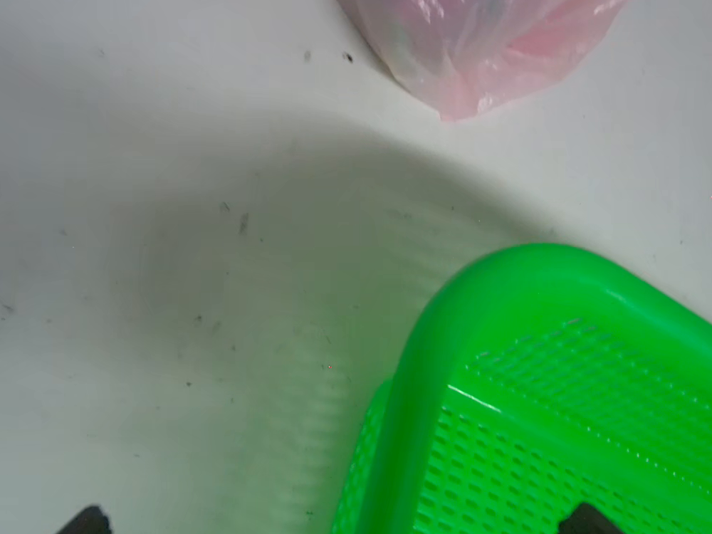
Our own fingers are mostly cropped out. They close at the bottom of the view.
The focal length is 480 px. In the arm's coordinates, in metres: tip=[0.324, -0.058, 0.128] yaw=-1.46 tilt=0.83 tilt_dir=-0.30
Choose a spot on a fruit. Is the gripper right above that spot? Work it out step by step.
Fruit: at (483, 7)
Going straight down, the gripper lands at: (221, 461)
Error right in the image ≈ 0.090 m
Error up in the image ≈ 0.180 m
Image right, in the arm's axes = (cos(yaw), sin(yaw)) = (cos(-1.46), sin(-1.46)) = (0.111, -0.994)
Image up, in the arm's axes = (-sin(yaw), cos(yaw)) = (0.994, 0.111)
Move = error right × image right + error up × image up = 0.090 × (0.111, -0.994) + 0.180 × (0.994, 0.111) = (0.189, -0.069) m
Target = tip + move = (0.324, -0.058) + (0.189, -0.069) = (0.513, -0.127) m
Distance to move = √(0.189² + (-0.069)²) = 0.201 m
Lined up (within 0.02 m)? 0.201 ≥ 0.02, so no
